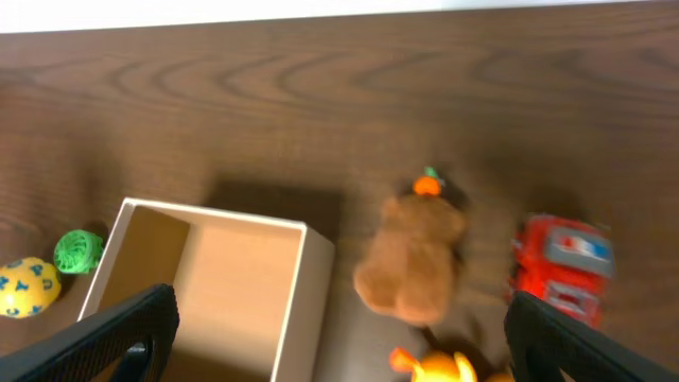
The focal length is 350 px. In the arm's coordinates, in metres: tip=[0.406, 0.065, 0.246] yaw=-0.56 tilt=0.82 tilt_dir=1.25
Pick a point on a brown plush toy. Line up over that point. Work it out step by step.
Brown plush toy: at (404, 274)
Spot straight below the gripper: (397, 317)
Gap right in the image ≈ 0.007 m
Gap up in the image ≈ 0.032 m
Image right, in the arm's axes = (cos(yaw), sin(yaw)) = (cos(-0.56), sin(-0.56)) = (0.847, -0.531)
Image up, in the arm's axes = (-sin(yaw), cos(yaw)) = (0.531, 0.847)
Move = gap right × image right + gap up × image up = 0.007 × (0.847, -0.531) + 0.032 × (0.531, 0.847) = (0.023, 0.023) m
Goal = tip + move = (0.406, 0.065) + (0.023, 0.023) = (0.429, 0.088) m
Length of the move = √(0.023² + 0.023²) = 0.033 m
Already lined up (within 0.02 m)? 0.033 ≥ 0.02, so no
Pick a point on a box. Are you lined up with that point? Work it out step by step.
Box: at (244, 263)
Spot straight below the gripper: (397, 317)
Gap right in the image ≈ -0.168 m
Gap up in the image ≈ 0.054 m
Image right, in the arm's axes = (cos(yaw), sin(yaw)) = (cos(-0.56), sin(-0.56)) = (0.847, -0.531)
Image up, in the arm's axes = (-sin(yaw), cos(yaw)) = (0.531, 0.847)
Move = gap right × image right + gap up × image up = -0.168 × (0.847, -0.531) + 0.054 × (0.531, 0.847) = (-0.114, 0.135) m
Goal = tip + move = (0.406, 0.065) + (-0.114, 0.135) = (0.292, 0.200) m
Length of the move = √((-0.114)² + 0.135²) = 0.177 m
Lined up (within 0.02 m)? 0.177 ≥ 0.02, so no
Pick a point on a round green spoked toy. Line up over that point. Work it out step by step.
Round green spoked toy: at (79, 249)
Spot straight below the gripper: (397, 317)
Gap right in the image ≈ -0.373 m
Gap up in the image ≈ 0.072 m
Image right, in the arm's axes = (cos(yaw), sin(yaw)) = (cos(-0.56), sin(-0.56)) = (0.847, -0.531)
Image up, in the arm's axes = (-sin(yaw), cos(yaw)) = (0.531, 0.847)
Move = gap right × image right + gap up × image up = -0.373 × (0.847, -0.531) + 0.072 × (0.531, 0.847) = (-0.278, 0.259) m
Goal = tip + move = (0.406, 0.065) + (-0.278, 0.259) = (0.128, 0.324) m
Length of the move = √((-0.278)² + 0.259²) = 0.380 m
Already lined up (within 0.02 m)? 0.380 ≥ 0.02, so no
